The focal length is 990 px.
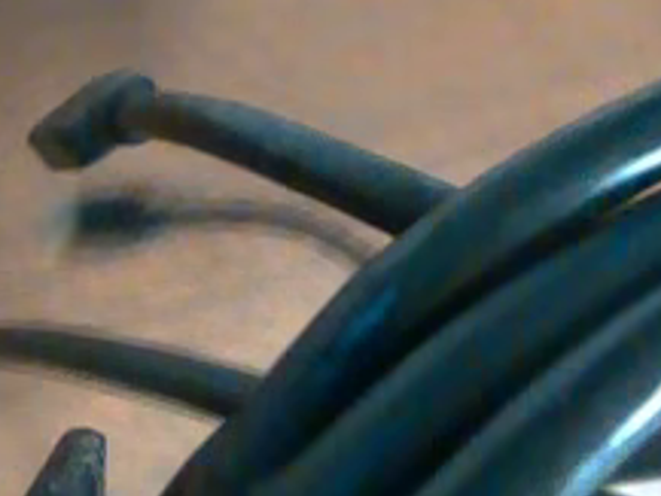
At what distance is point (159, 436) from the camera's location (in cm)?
31.9

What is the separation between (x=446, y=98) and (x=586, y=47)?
10.4cm

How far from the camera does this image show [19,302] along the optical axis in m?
0.305

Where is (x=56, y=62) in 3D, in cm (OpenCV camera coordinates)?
(-9.6, -6.5, 33.4)

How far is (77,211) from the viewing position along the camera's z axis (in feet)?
1.064

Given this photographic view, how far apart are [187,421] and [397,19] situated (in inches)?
8.05

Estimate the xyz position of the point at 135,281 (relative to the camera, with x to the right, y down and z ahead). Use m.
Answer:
(-0.066, 0.011, 0.329)

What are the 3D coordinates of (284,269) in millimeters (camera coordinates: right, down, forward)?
(-18, 7, 365)

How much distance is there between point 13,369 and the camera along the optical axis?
0.298 metres

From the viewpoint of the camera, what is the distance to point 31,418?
298mm

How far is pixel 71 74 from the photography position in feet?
1.106

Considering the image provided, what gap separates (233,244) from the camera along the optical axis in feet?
1.164

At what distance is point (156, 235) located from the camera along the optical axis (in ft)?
1.111

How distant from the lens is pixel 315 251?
0.374 meters
